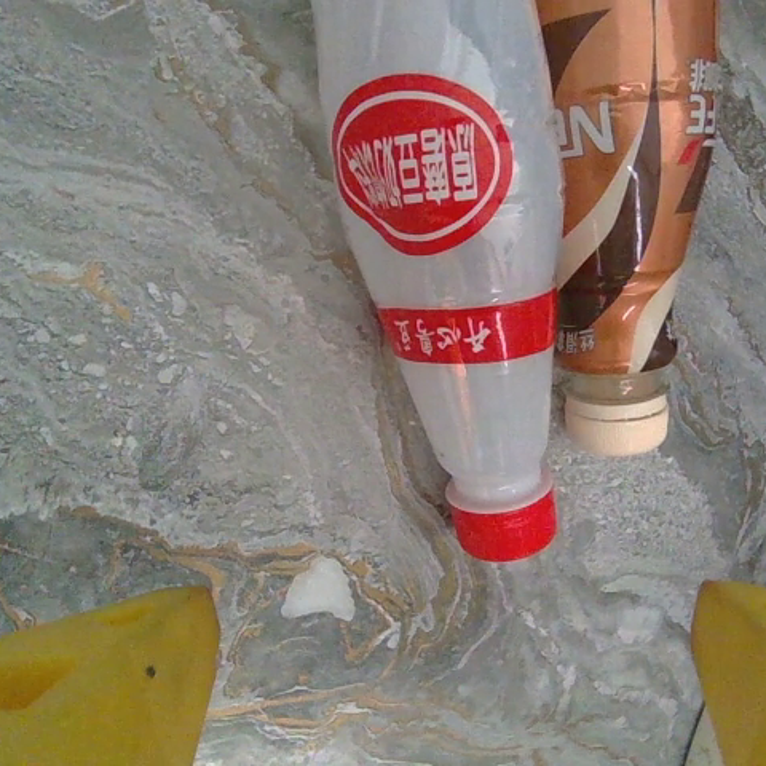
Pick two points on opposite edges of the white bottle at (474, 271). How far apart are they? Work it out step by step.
Real size ≈ 4.5 cm
Opposite edges: (368, 286), (556, 260)
Size in pixels = √((556 - 368)² + (286 - 260)²) = 190 px
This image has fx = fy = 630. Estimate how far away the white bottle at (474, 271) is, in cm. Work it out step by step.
Distance = focal length × real size / size in pixels = 630 × 4.5 / 190 = 14.9 cm
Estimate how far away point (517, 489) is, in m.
0.17
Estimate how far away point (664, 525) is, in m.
0.24
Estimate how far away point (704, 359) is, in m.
0.25
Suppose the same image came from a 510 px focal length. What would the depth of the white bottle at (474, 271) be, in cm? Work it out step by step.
Distance = focal length × real size / size in pixels = 510 × 4.5 / 190 = 12.1 cm
